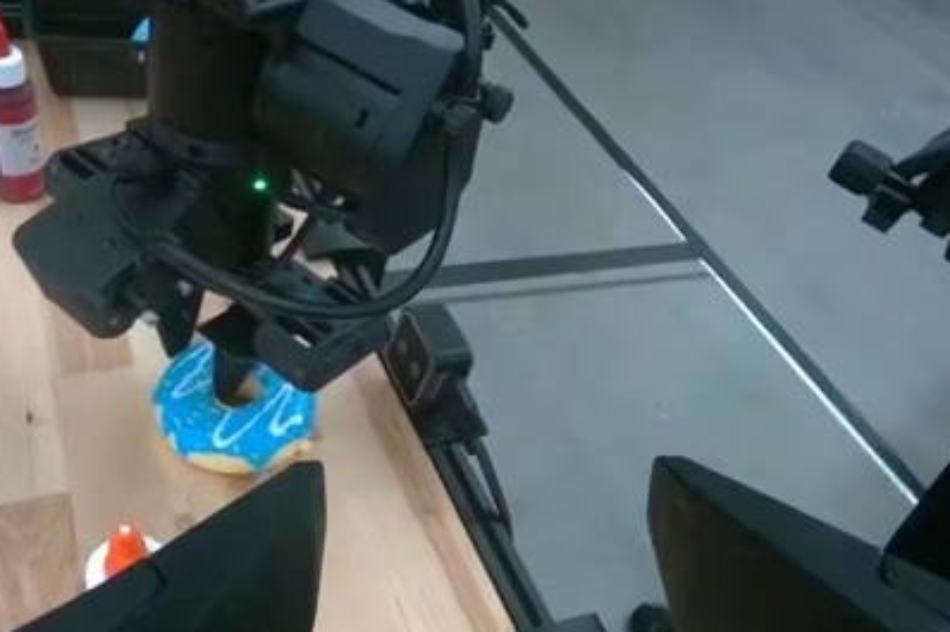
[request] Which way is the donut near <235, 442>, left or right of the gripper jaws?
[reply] left
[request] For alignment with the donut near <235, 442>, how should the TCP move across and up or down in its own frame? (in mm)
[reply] 108 mm left / 117 mm down
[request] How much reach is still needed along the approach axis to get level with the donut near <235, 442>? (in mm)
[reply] 254 mm
